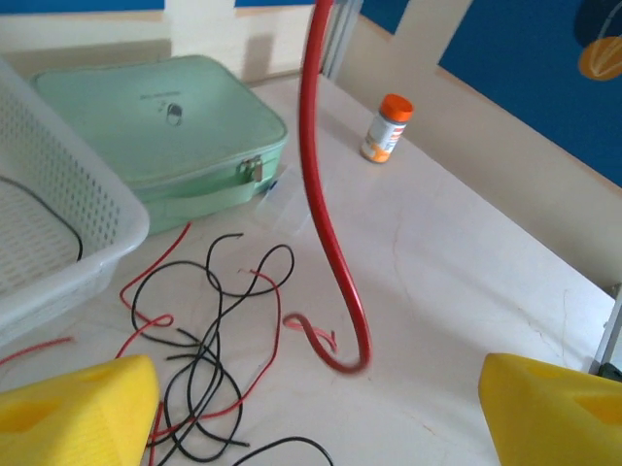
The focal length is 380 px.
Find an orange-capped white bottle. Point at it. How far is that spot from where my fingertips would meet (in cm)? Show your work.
Where the fingertips would meet: at (318, 374), depth: about 9.4 cm
Orange-capped white bottle: at (390, 121), depth: about 61.2 cm
Forward = object depth - fingertip depth = 61.2 - 9.4 = 51.8 cm
Right of the fingertips: about 12.4 cm
Down from the fingertips: about -21.2 cm
Total distance = sqrt(forward^2 + right^2 + down^2) = sqrt(51.8^2 + 12.4^2 + (-21.2)^2) = 57.3 cm
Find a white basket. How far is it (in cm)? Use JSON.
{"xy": [44, 155], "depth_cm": 39.8}
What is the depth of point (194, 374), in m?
0.361
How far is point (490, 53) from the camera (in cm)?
65.9
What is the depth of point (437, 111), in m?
0.763
